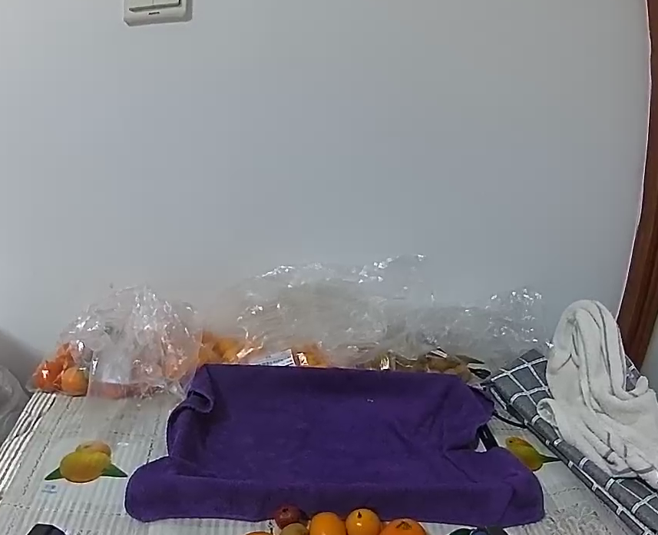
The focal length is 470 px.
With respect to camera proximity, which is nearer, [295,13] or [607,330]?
[607,330]

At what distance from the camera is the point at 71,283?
0.626 meters

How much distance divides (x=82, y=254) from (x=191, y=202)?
178 mm

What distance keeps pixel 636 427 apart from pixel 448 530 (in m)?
0.264

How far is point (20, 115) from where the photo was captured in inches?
21.64

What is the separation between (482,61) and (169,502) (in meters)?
0.681

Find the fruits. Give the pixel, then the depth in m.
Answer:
[327, 532], 0.334 m

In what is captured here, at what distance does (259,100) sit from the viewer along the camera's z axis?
0.601 meters

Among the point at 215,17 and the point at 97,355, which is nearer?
the point at 97,355

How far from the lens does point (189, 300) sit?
64.6cm

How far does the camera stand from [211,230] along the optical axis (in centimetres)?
63.7

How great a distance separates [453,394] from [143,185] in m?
0.488

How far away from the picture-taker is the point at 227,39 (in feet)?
1.881

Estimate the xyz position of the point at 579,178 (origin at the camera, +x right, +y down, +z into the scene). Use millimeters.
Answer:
(403, -167, 687)

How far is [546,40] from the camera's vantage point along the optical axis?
2.034 feet

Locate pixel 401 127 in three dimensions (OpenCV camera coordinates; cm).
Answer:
(10.1, -19.8, 63.4)

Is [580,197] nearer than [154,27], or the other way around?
[154,27]

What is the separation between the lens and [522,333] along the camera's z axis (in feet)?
1.872

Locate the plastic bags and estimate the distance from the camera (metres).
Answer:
[316,306], 0.635 metres
